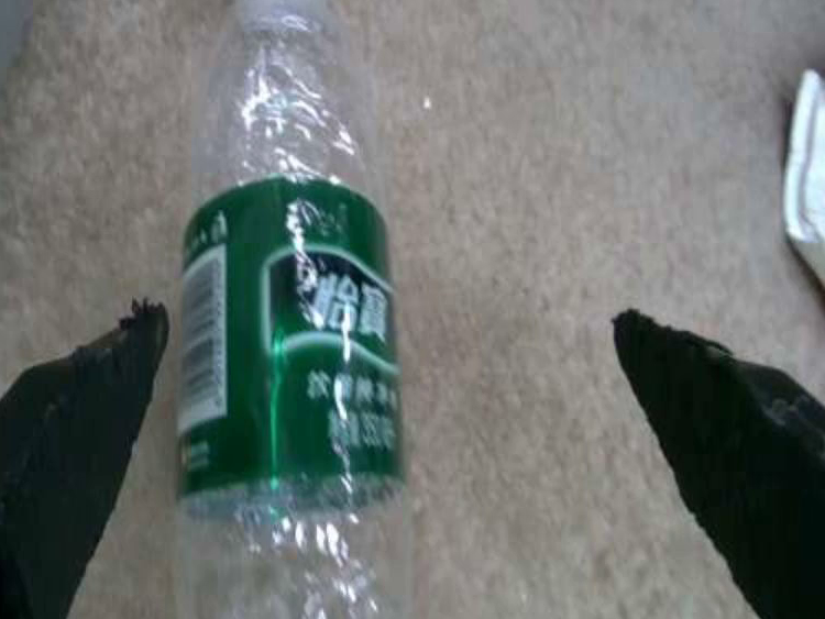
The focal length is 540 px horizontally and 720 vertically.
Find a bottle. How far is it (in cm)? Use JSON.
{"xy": [293, 505], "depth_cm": 10.9}
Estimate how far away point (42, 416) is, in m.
0.078
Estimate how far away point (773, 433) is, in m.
0.081
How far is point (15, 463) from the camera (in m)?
0.070
